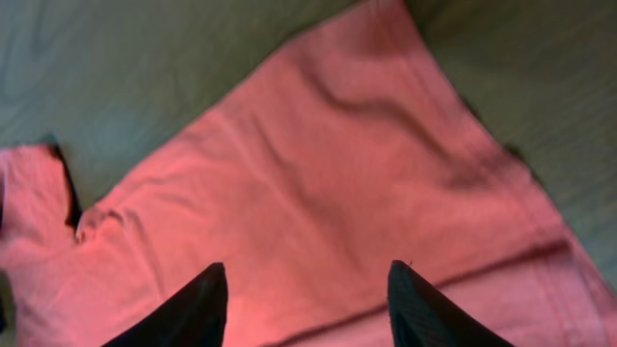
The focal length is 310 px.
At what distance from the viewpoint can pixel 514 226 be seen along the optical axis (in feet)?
0.611

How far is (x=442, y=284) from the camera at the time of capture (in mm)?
209

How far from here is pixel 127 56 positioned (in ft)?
0.978

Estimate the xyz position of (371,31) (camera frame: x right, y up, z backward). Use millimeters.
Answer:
(43, 92, -202)

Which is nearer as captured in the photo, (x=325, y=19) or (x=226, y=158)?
(x=325, y=19)

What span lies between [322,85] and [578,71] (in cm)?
14.5

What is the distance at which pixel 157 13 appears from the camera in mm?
275

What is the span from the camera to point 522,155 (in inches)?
7.05

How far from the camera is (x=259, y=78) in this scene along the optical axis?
0.242m

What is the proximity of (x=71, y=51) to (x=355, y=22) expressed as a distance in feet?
1.023

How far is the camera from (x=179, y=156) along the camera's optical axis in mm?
290

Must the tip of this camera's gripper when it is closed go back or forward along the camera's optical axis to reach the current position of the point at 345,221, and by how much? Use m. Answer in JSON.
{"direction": "forward", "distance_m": 0.137}

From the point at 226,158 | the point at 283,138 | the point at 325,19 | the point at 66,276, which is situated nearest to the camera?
the point at 325,19

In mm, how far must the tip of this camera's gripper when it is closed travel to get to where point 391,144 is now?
138

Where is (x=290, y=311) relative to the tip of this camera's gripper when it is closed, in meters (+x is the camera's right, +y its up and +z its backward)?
(-0.013, -0.084, -0.170)

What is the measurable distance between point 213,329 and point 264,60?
20.0cm

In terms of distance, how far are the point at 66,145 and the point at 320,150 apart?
0.321 m

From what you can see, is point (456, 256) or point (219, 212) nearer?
point (456, 256)

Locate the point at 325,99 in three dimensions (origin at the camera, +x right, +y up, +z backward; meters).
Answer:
(0.014, 0.052, -0.223)

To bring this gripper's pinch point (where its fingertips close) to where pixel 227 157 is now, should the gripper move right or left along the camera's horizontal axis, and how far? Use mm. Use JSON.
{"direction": "left", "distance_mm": 67}

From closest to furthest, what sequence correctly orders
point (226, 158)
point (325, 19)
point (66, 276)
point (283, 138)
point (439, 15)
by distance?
point (439, 15) → point (325, 19) → point (283, 138) → point (226, 158) → point (66, 276)

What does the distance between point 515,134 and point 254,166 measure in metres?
0.181

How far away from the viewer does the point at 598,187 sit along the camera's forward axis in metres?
0.167

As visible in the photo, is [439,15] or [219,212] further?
[219,212]

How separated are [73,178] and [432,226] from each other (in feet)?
1.291

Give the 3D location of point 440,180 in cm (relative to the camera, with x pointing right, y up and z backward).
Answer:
(8.6, -0.5, -20.0)

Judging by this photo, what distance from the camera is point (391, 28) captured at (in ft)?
0.647
